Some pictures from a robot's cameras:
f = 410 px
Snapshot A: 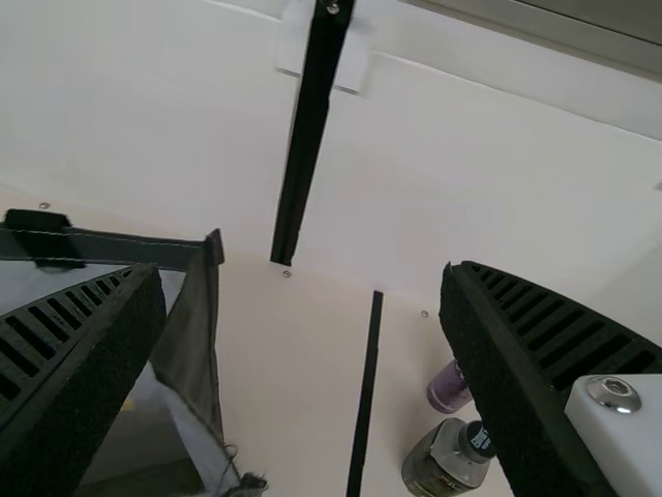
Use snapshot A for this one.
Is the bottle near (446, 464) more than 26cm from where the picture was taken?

yes

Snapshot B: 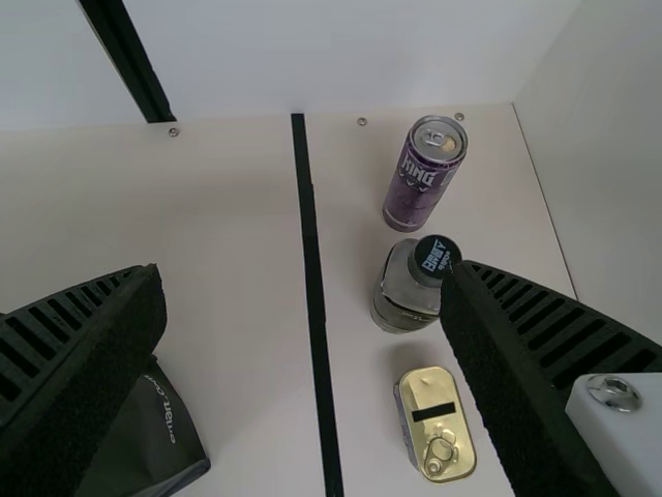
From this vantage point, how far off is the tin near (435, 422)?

~38.1cm

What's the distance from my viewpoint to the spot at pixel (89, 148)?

~52.7cm

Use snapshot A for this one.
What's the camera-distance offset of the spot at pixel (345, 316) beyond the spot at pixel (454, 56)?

~10.4cm

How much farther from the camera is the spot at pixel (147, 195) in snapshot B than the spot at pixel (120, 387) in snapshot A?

41.7cm

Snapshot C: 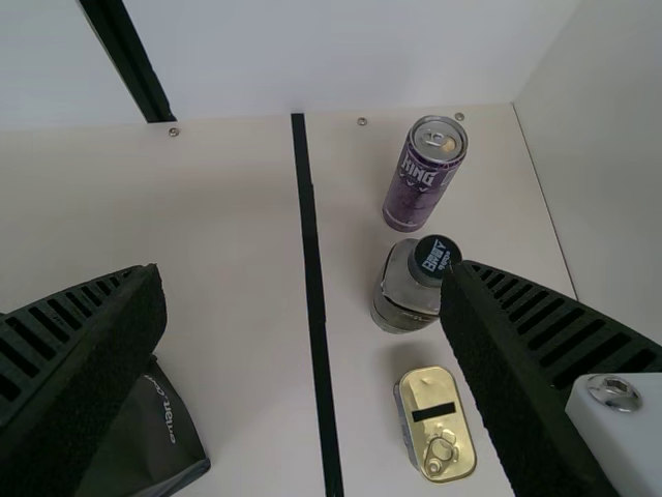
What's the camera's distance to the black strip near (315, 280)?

~47.4cm

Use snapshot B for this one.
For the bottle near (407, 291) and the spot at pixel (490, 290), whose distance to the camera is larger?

the bottle near (407, 291)

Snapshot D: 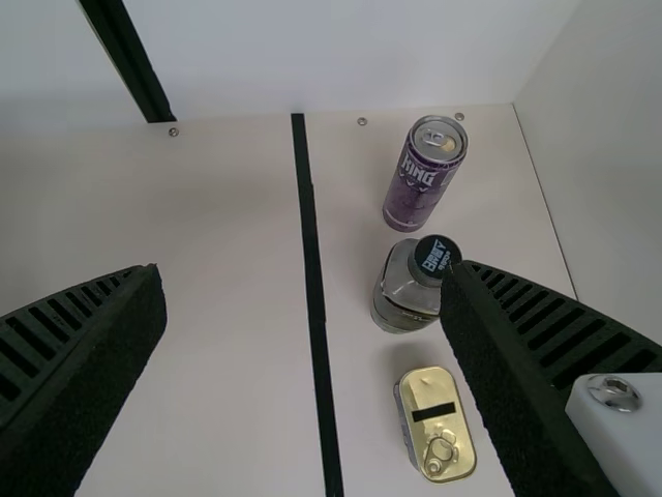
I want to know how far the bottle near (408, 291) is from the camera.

~33.9cm

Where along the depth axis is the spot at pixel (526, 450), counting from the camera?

~6.5cm

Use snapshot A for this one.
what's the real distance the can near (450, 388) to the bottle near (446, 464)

~13.6cm

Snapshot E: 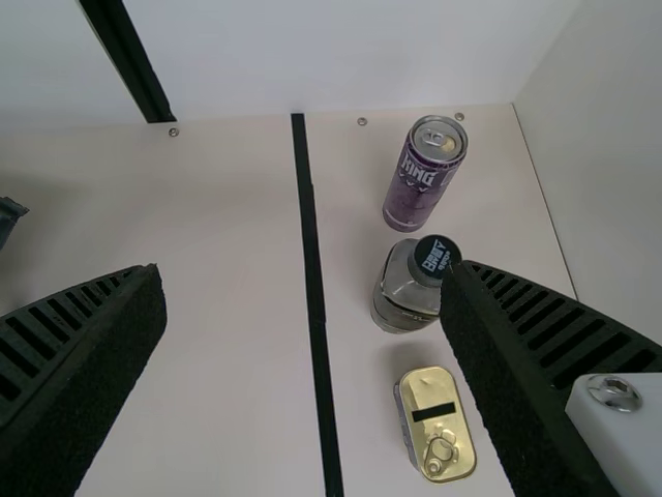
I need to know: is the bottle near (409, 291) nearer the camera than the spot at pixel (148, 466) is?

yes

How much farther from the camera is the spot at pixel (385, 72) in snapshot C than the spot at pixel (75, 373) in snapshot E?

43.7cm

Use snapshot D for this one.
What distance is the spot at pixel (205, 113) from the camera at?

~54.3cm

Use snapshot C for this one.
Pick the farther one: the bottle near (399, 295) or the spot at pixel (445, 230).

the spot at pixel (445, 230)

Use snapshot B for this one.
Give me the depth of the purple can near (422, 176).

~38.7cm

